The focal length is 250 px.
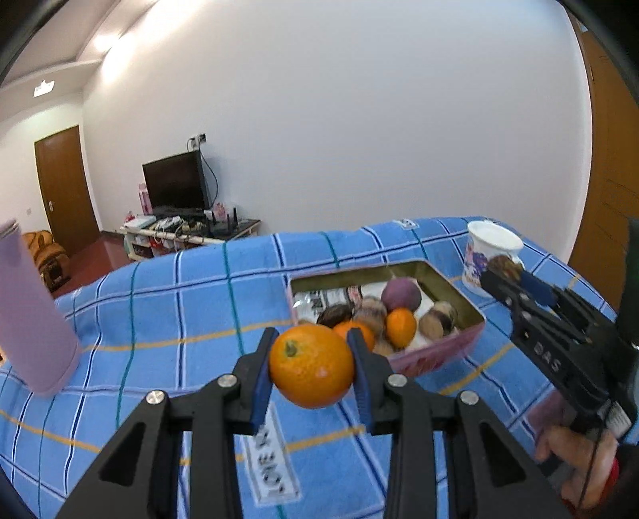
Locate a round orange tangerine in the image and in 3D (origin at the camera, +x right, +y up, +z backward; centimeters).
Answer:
(312, 365), at (0.0, -3.4, -8.5)

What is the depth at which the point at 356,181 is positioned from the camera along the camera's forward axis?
1244mm

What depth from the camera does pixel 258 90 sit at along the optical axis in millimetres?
1140

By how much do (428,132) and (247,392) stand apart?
1280mm

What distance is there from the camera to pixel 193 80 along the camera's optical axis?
1.206 meters

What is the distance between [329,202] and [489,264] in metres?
1.271

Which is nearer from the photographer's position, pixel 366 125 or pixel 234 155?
pixel 366 125

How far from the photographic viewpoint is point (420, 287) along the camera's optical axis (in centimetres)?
34.5

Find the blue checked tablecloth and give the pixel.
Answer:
(180, 304)

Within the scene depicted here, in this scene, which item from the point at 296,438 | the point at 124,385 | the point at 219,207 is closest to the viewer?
the point at 296,438

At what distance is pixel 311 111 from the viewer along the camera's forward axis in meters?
1.118

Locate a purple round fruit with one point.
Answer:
(401,294)

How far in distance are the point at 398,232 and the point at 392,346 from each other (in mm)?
210

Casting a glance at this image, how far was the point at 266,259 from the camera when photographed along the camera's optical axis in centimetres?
34.7

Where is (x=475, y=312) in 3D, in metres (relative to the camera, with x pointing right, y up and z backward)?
(0.185, -0.045, -0.231)

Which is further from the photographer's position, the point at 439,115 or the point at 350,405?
the point at 439,115

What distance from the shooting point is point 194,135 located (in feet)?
4.777

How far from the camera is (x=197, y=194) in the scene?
1551 mm

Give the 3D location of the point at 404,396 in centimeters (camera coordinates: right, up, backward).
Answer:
(2.9, -3.9, -6.8)

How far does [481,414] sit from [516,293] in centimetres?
12.1

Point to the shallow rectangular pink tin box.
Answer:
(439, 353)
